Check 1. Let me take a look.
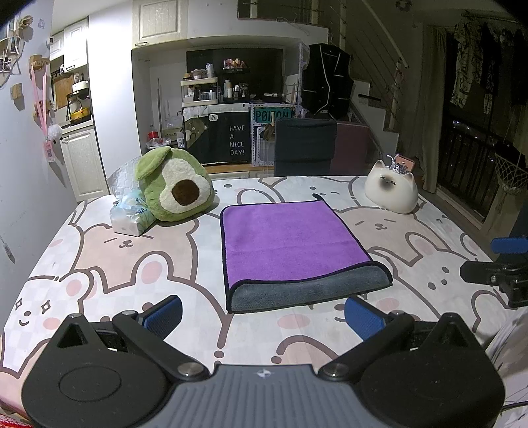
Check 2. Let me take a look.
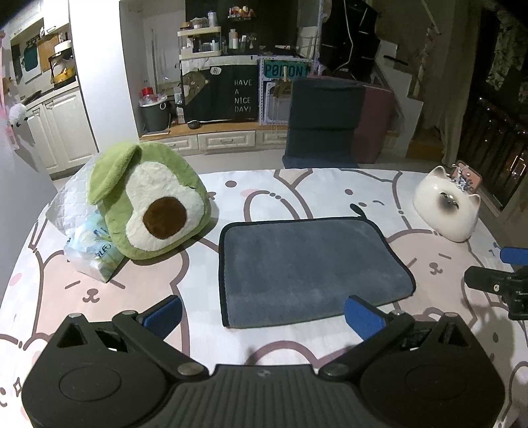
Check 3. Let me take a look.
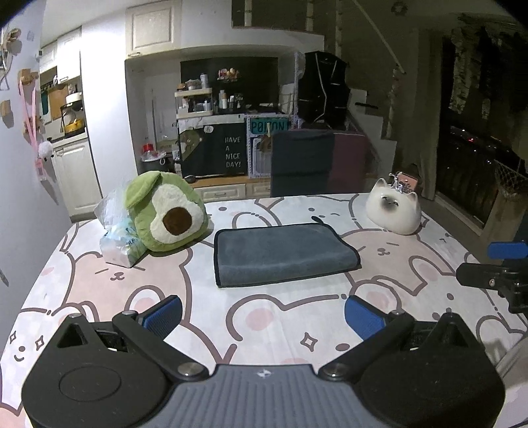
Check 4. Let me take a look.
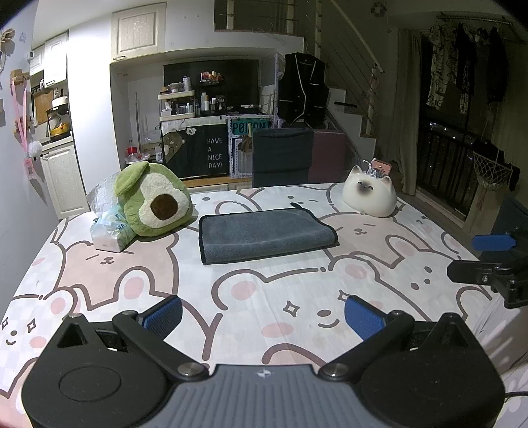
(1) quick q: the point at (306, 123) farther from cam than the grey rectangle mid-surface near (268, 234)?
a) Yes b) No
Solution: a)
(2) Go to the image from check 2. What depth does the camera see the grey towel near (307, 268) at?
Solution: 0.4 m
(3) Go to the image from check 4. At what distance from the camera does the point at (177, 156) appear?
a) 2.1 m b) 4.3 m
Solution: a)
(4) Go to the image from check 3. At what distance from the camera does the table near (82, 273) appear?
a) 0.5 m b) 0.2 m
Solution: a)
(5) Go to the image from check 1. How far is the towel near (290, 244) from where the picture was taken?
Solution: 0.5 m
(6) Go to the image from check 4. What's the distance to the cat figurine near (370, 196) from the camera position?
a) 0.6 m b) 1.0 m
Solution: a)
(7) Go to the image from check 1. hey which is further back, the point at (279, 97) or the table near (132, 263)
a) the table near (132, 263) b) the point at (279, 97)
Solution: b)
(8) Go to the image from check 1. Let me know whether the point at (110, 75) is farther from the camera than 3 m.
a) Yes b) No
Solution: b)
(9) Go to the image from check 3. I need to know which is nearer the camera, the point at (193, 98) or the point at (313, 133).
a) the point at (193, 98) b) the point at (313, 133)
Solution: b)
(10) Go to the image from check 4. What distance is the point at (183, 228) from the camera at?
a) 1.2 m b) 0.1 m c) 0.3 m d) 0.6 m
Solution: d)
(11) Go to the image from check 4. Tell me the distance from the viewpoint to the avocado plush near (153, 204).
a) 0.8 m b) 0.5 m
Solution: b)
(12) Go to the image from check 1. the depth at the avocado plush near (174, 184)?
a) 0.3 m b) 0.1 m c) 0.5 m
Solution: c)
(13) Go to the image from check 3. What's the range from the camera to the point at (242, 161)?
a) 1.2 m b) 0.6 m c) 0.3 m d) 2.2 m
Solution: d)
